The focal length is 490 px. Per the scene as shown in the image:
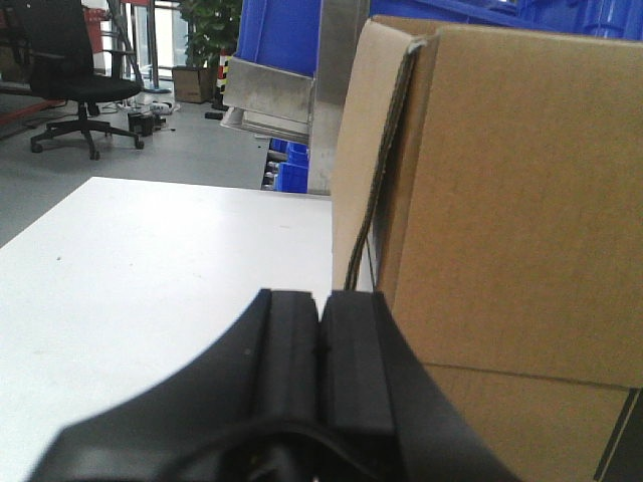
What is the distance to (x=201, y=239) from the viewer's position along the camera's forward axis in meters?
0.593

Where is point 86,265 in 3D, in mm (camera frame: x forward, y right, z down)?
(515, -229, 48)

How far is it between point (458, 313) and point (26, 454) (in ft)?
0.923

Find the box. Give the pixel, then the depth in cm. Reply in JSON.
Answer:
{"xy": [512, 181], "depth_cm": 18.4}

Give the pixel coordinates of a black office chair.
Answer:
(81, 70)

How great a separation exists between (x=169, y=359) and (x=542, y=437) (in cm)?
27.8

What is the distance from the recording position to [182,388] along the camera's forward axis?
7.4 centimetres

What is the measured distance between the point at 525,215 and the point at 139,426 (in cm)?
16.4

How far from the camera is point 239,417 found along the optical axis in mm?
68

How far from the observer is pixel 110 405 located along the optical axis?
0.356 metres

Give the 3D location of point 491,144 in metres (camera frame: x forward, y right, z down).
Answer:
(0.179, 0.065, -0.027)

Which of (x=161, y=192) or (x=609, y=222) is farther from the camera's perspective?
(x=161, y=192)

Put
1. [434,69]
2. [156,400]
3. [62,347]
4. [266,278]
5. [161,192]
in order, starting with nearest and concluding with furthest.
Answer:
[156,400] < [434,69] < [62,347] < [266,278] < [161,192]

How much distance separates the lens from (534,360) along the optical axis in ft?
0.701

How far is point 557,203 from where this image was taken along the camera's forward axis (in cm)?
18.6

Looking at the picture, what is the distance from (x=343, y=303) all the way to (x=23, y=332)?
0.399 metres

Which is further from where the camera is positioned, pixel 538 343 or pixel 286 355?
pixel 538 343

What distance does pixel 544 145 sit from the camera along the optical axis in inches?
7.03

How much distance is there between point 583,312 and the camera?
0.669ft
